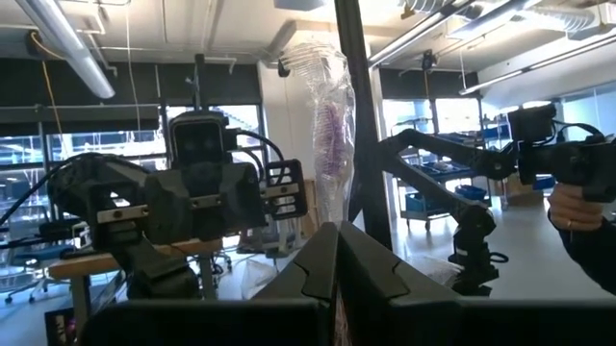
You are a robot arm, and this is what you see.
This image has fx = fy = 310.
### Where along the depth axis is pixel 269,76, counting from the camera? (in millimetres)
4661 mm

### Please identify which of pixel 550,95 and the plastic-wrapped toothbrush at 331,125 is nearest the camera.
the plastic-wrapped toothbrush at 331,125

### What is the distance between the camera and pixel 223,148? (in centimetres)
30.4 cm

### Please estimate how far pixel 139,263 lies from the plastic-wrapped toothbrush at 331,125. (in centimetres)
40.1 cm

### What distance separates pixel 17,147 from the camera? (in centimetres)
361.4 cm

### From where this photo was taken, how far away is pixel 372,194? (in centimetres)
54.1 cm

